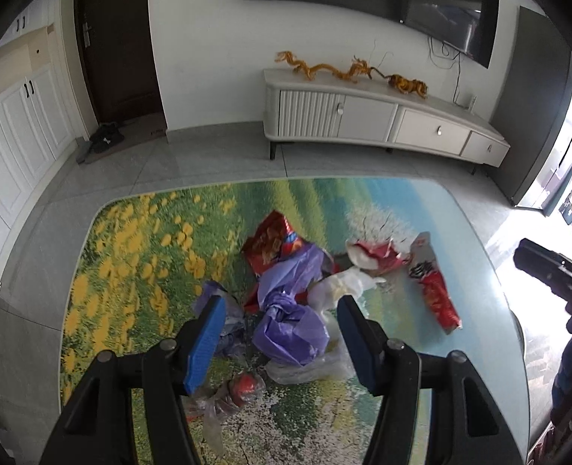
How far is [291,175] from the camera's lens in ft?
3.468

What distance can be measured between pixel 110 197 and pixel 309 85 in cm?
112.0

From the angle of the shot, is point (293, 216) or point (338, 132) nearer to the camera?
point (293, 216)

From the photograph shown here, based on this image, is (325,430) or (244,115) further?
(244,115)

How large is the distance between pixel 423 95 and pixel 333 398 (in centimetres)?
143.9

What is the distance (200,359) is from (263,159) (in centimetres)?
114.8

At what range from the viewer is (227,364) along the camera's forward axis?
16.8 centimetres

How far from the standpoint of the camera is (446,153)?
1146mm

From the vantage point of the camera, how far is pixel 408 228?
271 millimetres

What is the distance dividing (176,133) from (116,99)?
3.333 ft

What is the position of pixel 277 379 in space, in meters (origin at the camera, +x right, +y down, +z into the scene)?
(-0.006, 0.114, 0.152)

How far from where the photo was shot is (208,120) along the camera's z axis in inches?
46.64

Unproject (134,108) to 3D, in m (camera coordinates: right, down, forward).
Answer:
(-1.327, -1.103, 1.488)

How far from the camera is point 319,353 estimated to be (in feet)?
0.451

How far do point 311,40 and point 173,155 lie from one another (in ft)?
3.198

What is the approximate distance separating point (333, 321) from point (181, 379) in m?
0.146

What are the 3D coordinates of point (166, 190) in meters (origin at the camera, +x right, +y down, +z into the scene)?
(-0.169, -0.060, 0.293)

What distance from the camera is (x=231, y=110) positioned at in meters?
1.157

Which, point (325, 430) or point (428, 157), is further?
point (428, 157)

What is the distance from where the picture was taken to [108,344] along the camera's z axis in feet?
0.528

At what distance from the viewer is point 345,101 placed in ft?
2.935

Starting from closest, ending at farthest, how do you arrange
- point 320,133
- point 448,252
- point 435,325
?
point 435,325 → point 448,252 → point 320,133

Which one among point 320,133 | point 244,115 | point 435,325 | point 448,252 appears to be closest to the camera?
point 435,325
